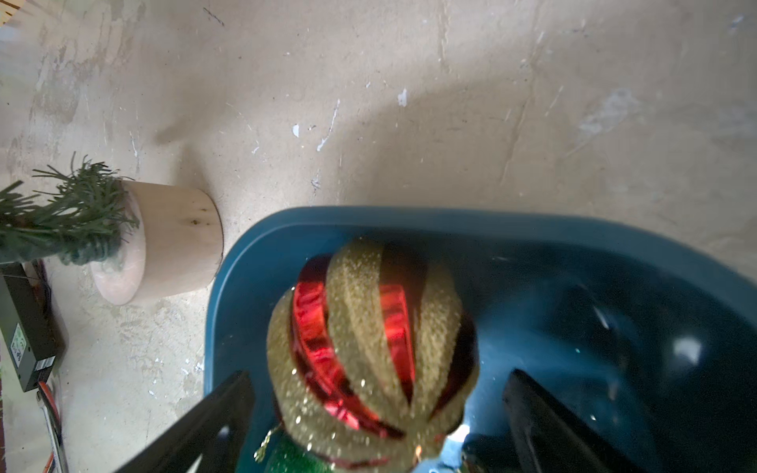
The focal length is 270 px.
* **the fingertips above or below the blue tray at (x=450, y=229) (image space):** Below.
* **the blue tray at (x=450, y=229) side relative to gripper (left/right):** Right.
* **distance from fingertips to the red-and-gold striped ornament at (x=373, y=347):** 3.4cm.
